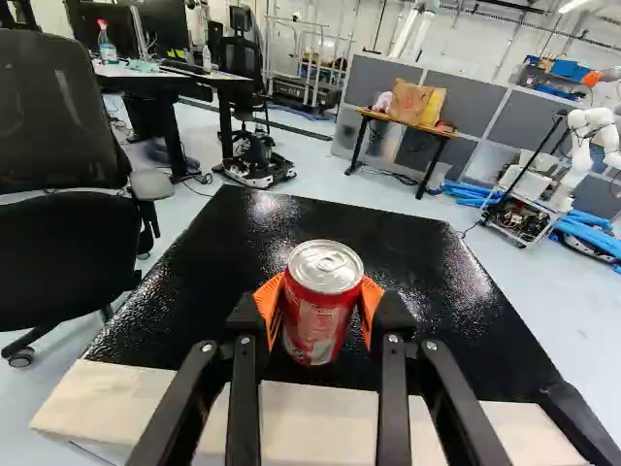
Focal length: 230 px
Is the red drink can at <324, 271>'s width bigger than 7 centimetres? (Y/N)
N.
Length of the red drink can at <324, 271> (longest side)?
10.9 centimetres.
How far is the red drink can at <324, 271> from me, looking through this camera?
16.7 centimetres.
